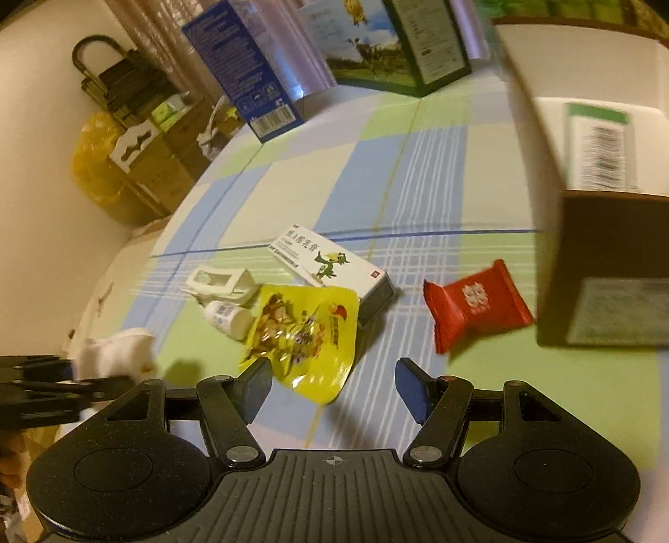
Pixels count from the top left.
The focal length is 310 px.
[request] For this image, determine the depth of the point at (428, 137).
[reply] The distance from the camera to the point at (428, 137) is 32.4 cm.
[request] What distance separates the point at (285, 437) from the camera?
[reply] From the viewpoint of this photo, the point at (285, 437) is 19.5 cm away.
[request] The point at (186, 374) or the point at (215, 241): which one is farther away from the camera?
[reply] Between the point at (186, 374) and the point at (215, 241), the object deeper in the scene is the point at (215, 241).
[request] Do you think the point at (317, 509) or the point at (328, 363) is closer to the camera?
[reply] In the comparison between the point at (317, 509) and the point at (328, 363), the closer to the camera is the point at (317, 509).
[request] What distance is the point at (590, 178) from the camera at?
[reply] The camera depth at the point at (590, 178) is 8.1 cm.
[request] Compute the norm of the vector from the point at (328, 363) to the point at (215, 241).
[reply] Going straight from the point at (328, 363) to the point at (215, 241) covers 26.6 cm.
